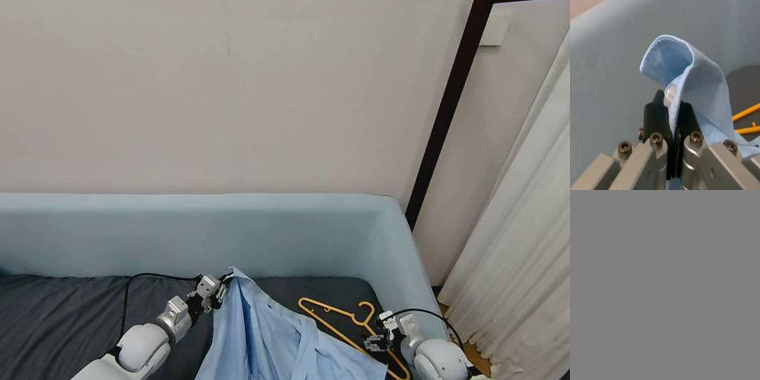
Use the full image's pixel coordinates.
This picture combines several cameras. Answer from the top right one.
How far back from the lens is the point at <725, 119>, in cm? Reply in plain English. The distance between the lens and the point at <725, 119> is 16.8 cm.
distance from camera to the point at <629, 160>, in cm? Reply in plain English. From the viewpoint of this photo, the point at <629, 160> is 7.4 cm away.
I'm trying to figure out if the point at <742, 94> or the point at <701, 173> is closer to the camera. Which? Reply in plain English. Between the point at <742, 94> and the point at <701, 173>, the one that comes first in depth is the point at <701, 173>.
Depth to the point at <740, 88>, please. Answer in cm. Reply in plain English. The camera is separated from the point at <740, 88> by 58.4 cm.
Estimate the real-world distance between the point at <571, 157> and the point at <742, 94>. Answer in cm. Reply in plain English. The actual distance between the point at <571, 157> and the point at <742, 94> is close to 55.4 cm.
